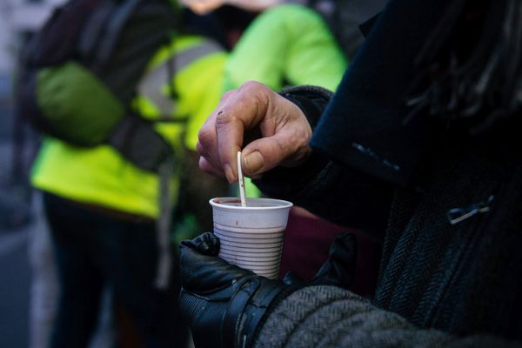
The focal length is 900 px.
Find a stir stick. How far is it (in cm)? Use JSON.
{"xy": [241, 181], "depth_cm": 76.5}
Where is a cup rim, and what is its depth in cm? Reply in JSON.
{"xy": [249, 208], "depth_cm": 73.9}
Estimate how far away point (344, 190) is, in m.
0.83
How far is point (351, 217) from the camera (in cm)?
84.1
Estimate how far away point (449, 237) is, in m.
0.67
